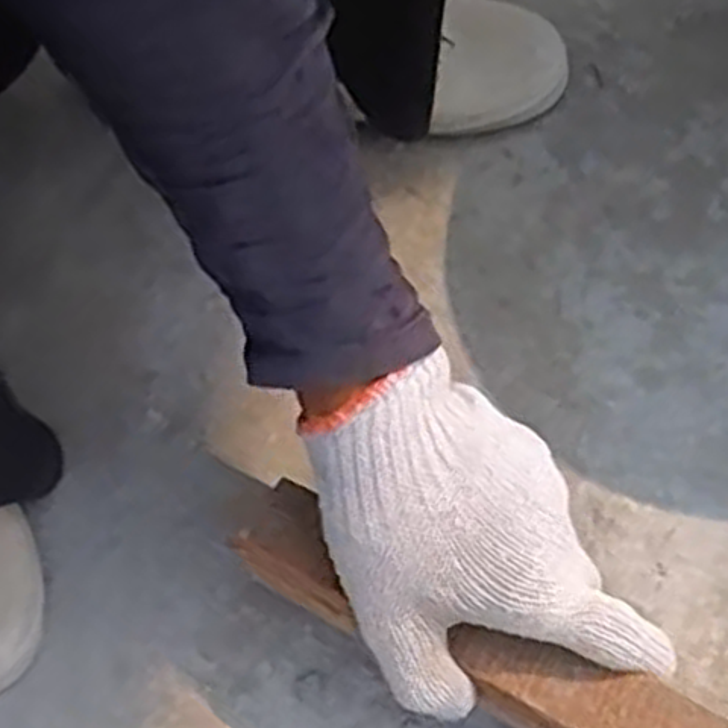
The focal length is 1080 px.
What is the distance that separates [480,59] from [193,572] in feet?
1.036

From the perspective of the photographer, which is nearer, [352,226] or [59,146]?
[352,226]

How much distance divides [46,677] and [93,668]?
0.021 metres

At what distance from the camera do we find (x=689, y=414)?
0.519 meters

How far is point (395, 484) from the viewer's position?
37.7 cm

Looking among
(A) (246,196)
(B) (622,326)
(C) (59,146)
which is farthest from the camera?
(C) (59,146)

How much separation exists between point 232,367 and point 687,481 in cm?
23.9

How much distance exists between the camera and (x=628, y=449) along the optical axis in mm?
515

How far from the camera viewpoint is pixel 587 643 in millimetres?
392

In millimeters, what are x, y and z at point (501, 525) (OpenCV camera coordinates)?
(50, 58, 384)

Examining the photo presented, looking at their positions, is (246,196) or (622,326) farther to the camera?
(622,326)

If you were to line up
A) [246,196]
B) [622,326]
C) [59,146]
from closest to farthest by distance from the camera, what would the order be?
[246,196] < [622,326] < [59,146]

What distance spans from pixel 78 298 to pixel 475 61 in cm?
25.2

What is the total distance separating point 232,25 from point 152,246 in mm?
289

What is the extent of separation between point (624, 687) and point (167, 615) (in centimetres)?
22.0

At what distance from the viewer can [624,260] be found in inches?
22.28

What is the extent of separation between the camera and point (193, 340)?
583 mm

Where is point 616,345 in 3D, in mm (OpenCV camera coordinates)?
(131, -10, 543)

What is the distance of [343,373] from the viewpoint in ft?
1.201

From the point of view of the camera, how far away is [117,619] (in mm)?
517

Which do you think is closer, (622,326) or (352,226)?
(352,226)

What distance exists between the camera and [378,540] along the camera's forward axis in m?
0.381

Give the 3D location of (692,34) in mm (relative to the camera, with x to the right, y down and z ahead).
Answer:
(197, -197, 629)
